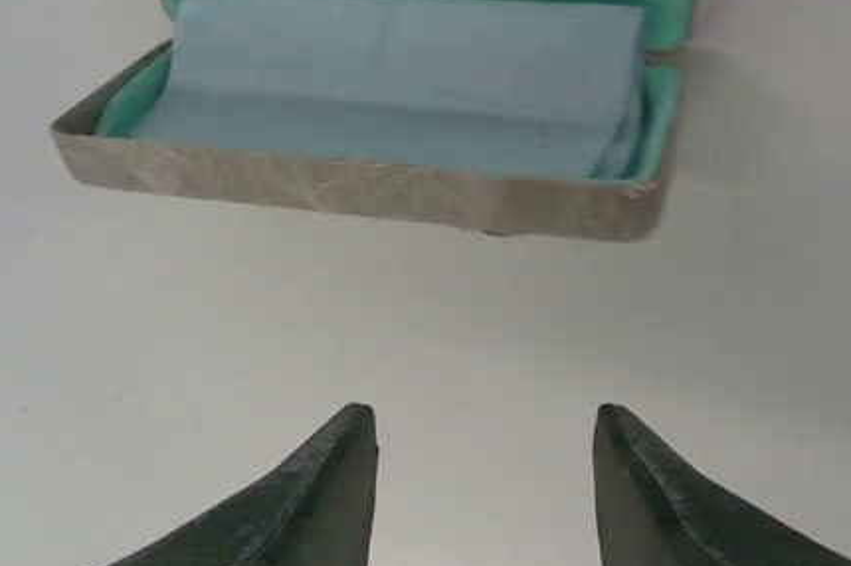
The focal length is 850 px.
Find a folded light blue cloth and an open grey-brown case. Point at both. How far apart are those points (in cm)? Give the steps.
Folded light blue cloth: at (402, 74), depth ≈ 23.4 cm
Open grey-brown case: at (361, 188), depth ≈ 20.0 cm
Gap in the image plane ≈ 3.7 cm
Depth gap = 23.4 − 20.0 = 3.4 cm
Straight-line distance = √(gap in the image plane² + depth gap²) = √(3.7² + 3.4²) = 5.0 cm
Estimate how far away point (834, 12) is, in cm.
22.8
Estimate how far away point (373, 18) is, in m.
0.237
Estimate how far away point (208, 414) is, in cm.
26.7
